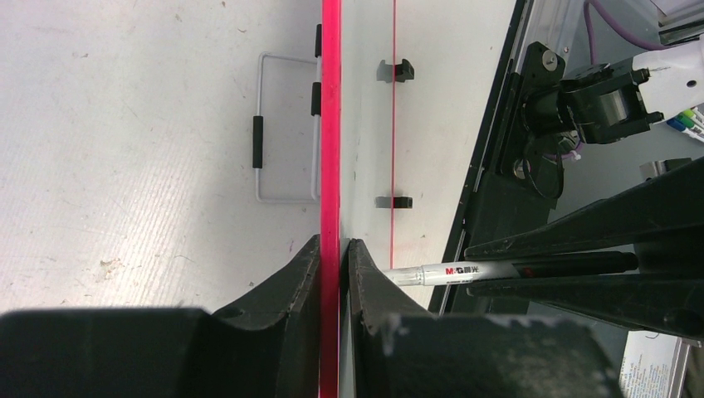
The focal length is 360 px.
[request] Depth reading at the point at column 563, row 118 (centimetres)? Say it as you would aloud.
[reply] forty-five centimetres
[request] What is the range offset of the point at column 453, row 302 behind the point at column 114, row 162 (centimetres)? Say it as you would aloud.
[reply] fifteen centimetres
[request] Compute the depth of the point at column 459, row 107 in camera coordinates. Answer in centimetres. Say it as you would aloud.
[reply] forty-six centimetres
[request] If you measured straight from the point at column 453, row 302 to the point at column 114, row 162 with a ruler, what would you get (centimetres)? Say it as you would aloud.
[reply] forty-one centimetres
